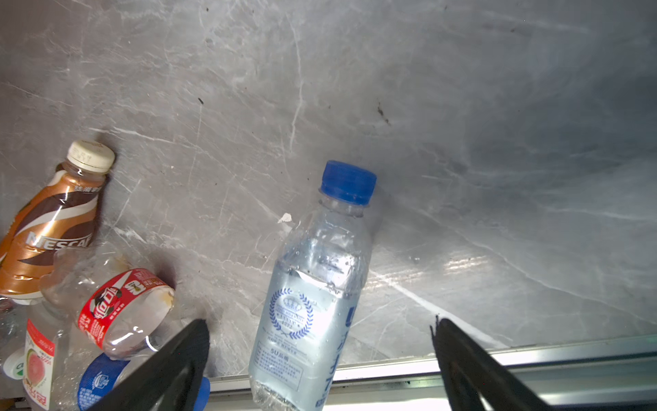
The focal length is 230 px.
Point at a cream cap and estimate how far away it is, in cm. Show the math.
Location: (92, 156)
Endpoints: (87, 170), (95, 142)
Size in the image = √((95 - 87)² + (170 - 142)²) = 29 px
Actual size ≈ 2.7 cm
Distance from the camera = focal length · actual size / size in the image = 230 · 2.7 / 29 = 21.4 cm
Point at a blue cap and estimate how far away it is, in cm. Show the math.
Location: (347, 182)
Endpoints: (323, 175), (373, 191)
Size in the image = √((373 - 323)² + (191 - 175)²) = 52 px
Actual size ≈ 3.0 cm
Distance from the camera = focal length · actual size / size in the image = 230 · 3.0 / 52 = 13.3 cm
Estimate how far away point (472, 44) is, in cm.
14.0
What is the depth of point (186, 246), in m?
0.23
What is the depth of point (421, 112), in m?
0.15
